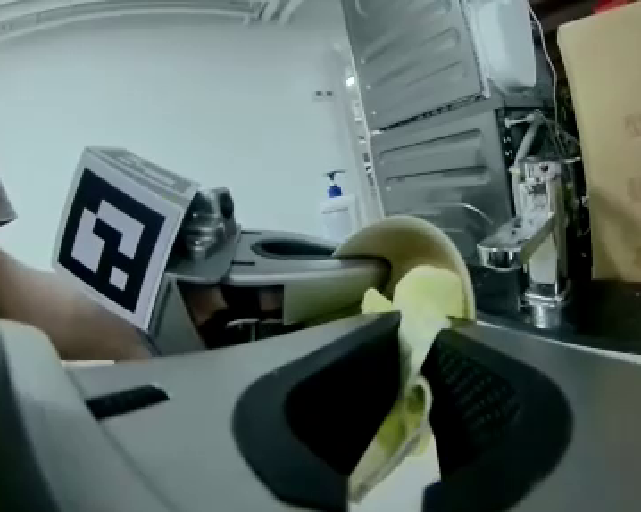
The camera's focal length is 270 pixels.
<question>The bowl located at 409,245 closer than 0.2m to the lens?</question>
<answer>Yep.</answer>
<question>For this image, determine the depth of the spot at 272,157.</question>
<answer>Its depth is about 2.177m.</answer>
